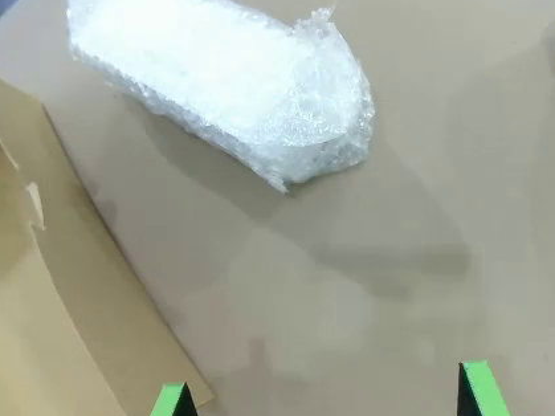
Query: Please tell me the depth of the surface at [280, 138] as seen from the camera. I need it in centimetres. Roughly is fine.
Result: approx. 18 centimetres
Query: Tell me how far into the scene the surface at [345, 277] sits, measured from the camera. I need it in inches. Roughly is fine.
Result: approx. 10 inches
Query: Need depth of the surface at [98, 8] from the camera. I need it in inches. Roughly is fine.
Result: approx. 9 inches
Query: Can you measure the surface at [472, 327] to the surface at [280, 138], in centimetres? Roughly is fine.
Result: approx. 14 centimetres
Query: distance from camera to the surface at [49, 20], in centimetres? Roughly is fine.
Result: approx. 34 centimetres
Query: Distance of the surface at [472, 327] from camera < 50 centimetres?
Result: yes
